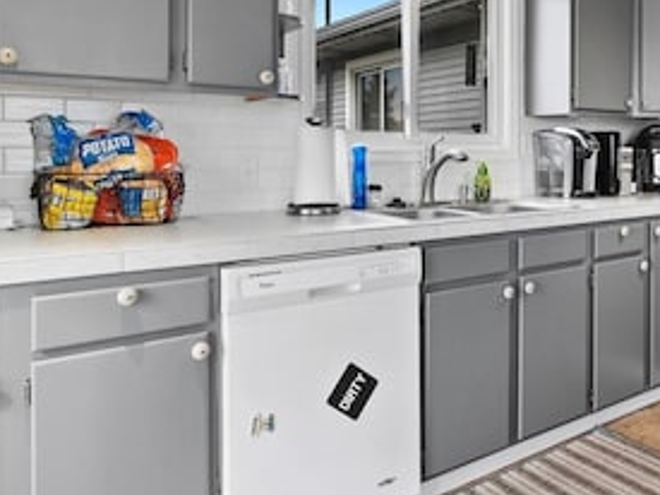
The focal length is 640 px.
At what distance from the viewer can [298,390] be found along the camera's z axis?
1989mm

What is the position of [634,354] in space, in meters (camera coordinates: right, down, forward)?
(1.41, 0.49, 2.82)

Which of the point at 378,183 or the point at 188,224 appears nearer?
the point at 188,224

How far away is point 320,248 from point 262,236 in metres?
0.19

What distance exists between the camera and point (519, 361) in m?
2.45

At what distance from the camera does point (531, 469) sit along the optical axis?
2520 mm

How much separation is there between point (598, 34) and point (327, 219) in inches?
73.8

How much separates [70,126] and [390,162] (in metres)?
1.31

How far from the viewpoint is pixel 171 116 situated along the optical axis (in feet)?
7.96

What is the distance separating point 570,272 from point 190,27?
1706mm

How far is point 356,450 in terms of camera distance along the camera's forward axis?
6.94ft

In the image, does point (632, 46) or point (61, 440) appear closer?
point (61, 440)

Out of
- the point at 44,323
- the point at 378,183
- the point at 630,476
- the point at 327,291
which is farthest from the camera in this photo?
the point at 378,183

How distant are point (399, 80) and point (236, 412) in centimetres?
175

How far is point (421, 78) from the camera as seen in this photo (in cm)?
303

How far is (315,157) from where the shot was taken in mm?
2381

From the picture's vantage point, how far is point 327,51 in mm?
2747

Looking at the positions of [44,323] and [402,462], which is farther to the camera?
[402,462]

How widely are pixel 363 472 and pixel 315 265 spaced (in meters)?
0.69

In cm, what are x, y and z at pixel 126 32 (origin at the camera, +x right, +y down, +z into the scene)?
(-60, -66, 201)

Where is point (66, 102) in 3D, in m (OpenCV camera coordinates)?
(-0.85, -0.50, 2.27)

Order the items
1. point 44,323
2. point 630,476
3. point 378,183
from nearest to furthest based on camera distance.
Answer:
point 44,323 < point 630,476 < point 378,183

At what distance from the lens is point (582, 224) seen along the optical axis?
2548 mm
